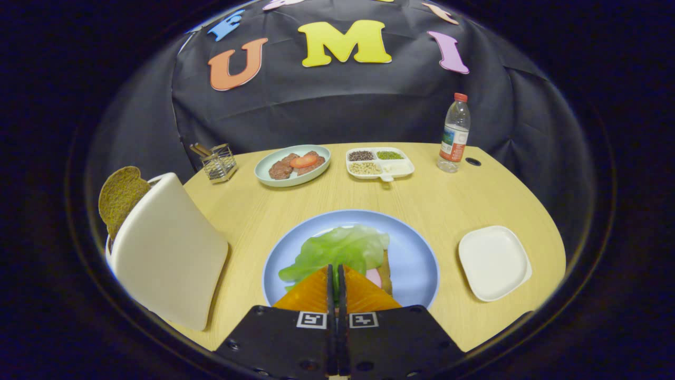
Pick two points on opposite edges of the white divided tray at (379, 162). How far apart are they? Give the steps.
True span ≈ 16.8 cm
Edge pixels: (346, 164), (413, 164)
Span in pixels = 413 - 346 = 67 px
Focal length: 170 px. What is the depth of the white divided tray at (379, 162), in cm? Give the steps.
Depth = focal length × true span / span in pixels = 170 × 16.8 / 67 = 42.6 cm
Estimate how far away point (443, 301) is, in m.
0.132
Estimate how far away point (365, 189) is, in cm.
35.0
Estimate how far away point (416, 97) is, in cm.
54.6
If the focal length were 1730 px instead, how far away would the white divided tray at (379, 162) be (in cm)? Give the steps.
Depth = focal length × true span / span in pixels = 1730 × 16.8 / 67 = 433.8 cm
